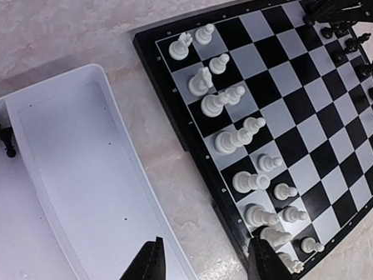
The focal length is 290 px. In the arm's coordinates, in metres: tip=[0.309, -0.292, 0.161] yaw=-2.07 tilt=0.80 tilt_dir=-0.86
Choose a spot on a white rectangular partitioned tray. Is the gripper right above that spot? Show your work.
White rectangular partitioned tray: at (76, 157)
Going straight down, the gripper lands at: (143, 217)
Error right in the picture ≈ -0.057 m
Error up in the picture ≈ 0.048 m
Picture right, in the arm's axes = (cos(yaw), sin(yaw)) = (cos(-2.07), sin(-2.07)) = (-0.479, -0.878)
Picture up, in the arm's axes = (-sin(yaw), cos(yaw)) = (0.878, -0.479)
Move = error right × picture right + error up × picture up = -0.057 × (-0.479, -0.878) + 0.048 × (0.878, -0.479) = (0.069, 0.027) m
New position = tip + move = (0.309, -0.292) + (0.069, 0.027) = (0.378, -0.265) m
Length of the move = √(0.069² + 0.027²) = 0.074 m
Lined up (within 0.02 m)? 0.074 ≥ 0.02, so no
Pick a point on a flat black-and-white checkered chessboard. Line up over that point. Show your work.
Flat black-and-white checkered chessboard: at (293, 98)
Going straight down, the gripper lands at: (143, 217)
Error right in the picture ≈ 0.146 m
Error up in the picture ≈ 0.110 m
Picture right, in the arm's axes = (cos(yaw), sin(yaw)) = (cos(-2.07), sin(-2.07)) = (-0.479, -0.878)
Picture up, in the arm's axes = (-sin(yaw), cos(yaw)) = (0.878, -0.479)
Move = error right × picture right + error up × picture up = 0.146 × (-0.479, -0.878) + 0.110 × (0.878, -0.479) = (0.027, -0.181) m
New position = tip + move = (0.309, -0.292) + (0.027, -0.181) = (0.336, -0.473) m
Length of the move = √(0.027² + (-0.181)²) = 0.183 m
Already lined up (within 0.02 m)? 0.183 ≥ 0.02, so no
